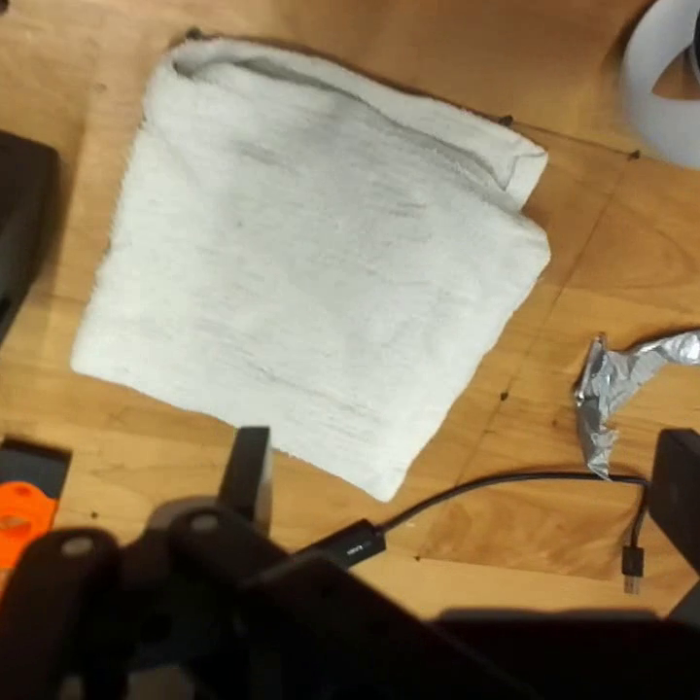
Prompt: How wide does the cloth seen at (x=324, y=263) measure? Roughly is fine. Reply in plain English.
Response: The real-world width of the cloth seen at (x=324, y=263) is close to 20 cm.

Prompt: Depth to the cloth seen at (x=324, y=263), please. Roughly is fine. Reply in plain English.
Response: Along the camera's viewing axis, the cloth seen at (x=324, y=263) is 35 cm out.

